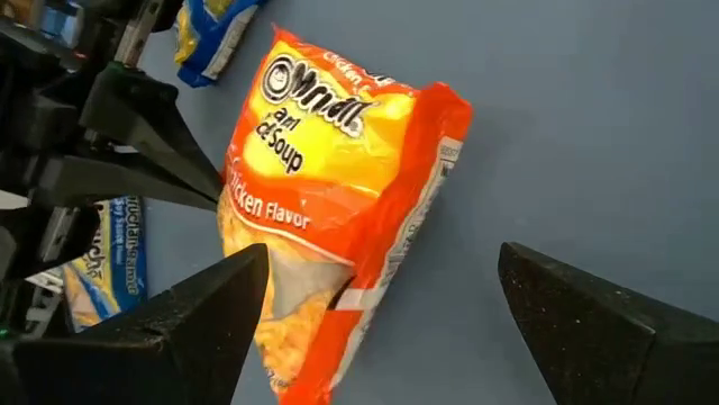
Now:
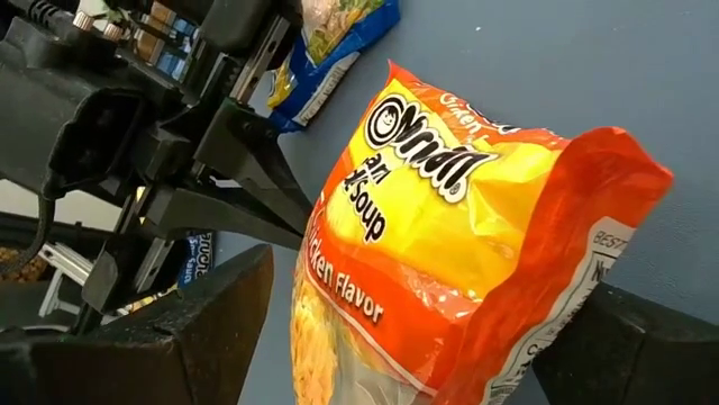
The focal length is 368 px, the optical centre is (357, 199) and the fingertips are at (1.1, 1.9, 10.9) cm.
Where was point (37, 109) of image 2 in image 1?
out of view
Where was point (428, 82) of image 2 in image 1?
[310, 42]
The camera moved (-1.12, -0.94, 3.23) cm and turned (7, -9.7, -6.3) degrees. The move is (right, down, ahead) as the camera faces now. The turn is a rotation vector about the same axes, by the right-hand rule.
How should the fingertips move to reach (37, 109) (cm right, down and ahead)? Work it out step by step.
Match in image 1: out of view, so can't triangulate
Depth by eye ≈ 12.7 cm
Right of the camera ≈ -11.2 cm
Down from the camera ≈ -3.2 cm
Offset = (right, down, depth) - fingertips = (-11.2, -3.2, 12.7) - (1.1, 1.9, 10.9) = (-12.3, -5.1, 1.8) cm
Between the fingers? no
